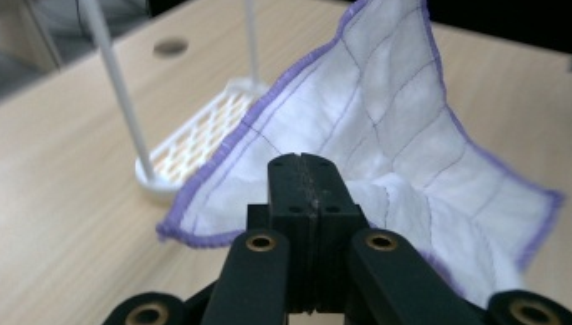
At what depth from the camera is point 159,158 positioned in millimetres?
331

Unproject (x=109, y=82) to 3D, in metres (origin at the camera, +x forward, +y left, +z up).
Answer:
(0.439, 0.220, 0.099)

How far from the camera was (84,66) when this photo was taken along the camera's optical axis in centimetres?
46.6

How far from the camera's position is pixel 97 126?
1.248 feet

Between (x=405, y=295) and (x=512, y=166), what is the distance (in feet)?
1.140

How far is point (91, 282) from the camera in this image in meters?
0.260

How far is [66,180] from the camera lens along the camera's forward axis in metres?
0.328

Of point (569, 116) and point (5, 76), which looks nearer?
point (569, 116)

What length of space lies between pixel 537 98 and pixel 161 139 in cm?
41.8

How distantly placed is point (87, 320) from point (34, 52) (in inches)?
67.07

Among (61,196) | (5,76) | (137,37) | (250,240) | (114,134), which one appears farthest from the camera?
(5,76)

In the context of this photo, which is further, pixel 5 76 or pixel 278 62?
pixel 5 76

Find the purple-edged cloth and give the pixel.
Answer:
(383, 116)

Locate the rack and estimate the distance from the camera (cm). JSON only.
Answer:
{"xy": [199, 128], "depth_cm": 36.2}

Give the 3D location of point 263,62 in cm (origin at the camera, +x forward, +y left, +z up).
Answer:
(47.0, 3.0, 13.0)

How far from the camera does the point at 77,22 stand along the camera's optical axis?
1.863m

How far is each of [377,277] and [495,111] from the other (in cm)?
40.7

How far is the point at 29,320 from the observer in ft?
0.787

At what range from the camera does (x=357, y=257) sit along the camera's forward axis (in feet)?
0.228
